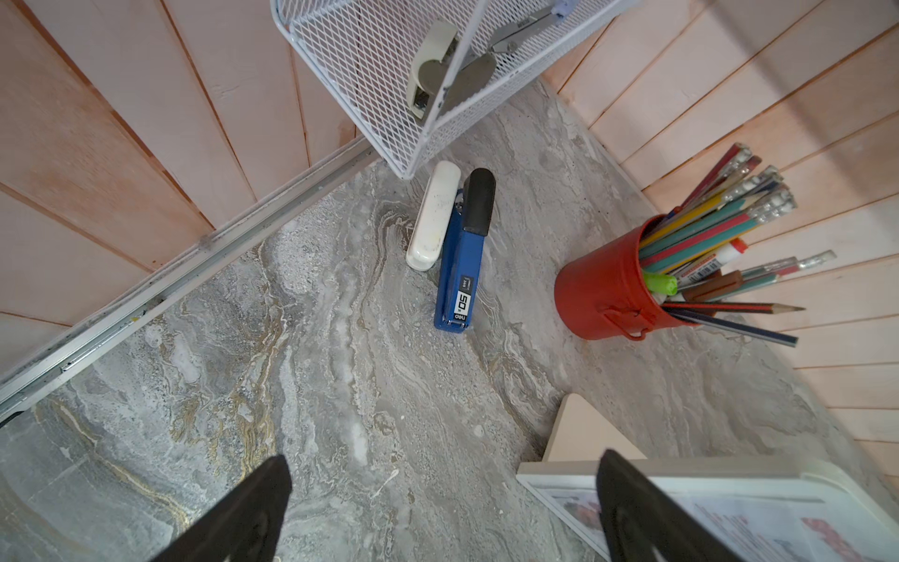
Q: Which way and how far, horizontally and vertically, to line the fingers up with the blue stapler seen at (472, 209) in millimetres? Format: JSON Use signs: + is right and up.
A: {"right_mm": 29, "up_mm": 16}
Q: From the tips of the fingers, how far is it to the red pencil cup seen at (607, 305) in millimetres? Format: JSON
A: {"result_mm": 251}
Q: Measured only along the gripper's pointing direction, how far away from the fingertips is the blue stapler seen at (472, 209) in millimetres? Format: JSON
A: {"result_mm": 231}
